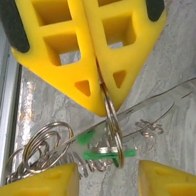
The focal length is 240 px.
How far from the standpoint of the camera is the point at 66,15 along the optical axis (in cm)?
8.1

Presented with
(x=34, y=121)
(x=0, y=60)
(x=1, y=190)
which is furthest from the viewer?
(x=0, y=60)

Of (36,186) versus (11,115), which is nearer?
(36,186)

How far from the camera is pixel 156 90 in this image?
280mm

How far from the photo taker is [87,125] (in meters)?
0.27

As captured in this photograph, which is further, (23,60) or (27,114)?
(27,114)

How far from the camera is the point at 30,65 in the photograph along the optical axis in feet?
0.25

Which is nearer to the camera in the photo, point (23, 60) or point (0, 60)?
point (23, 60)

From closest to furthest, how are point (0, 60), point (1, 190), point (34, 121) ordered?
point (1, 190) → point (34, 121) → point (0, 60)

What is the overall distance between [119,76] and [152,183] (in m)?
0.04

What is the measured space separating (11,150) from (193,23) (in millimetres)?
279

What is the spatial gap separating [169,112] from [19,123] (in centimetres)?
17.3

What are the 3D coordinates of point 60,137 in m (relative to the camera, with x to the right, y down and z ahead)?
(-0.040, 0.042, 0.254)

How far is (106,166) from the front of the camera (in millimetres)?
251

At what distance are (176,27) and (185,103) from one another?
107 millimetres

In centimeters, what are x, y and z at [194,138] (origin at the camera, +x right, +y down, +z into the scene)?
(10.7, 4.5, 25.9)

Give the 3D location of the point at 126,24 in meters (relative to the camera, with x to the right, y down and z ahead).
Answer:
(0.010, -0.026, 0.080)

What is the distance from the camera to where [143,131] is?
0.26 m

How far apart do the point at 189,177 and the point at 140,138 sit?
188mm

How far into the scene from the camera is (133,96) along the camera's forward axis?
27.7 centimetres

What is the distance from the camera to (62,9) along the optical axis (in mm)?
77

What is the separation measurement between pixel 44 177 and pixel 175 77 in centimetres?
24.0

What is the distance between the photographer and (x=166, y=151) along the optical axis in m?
0.26
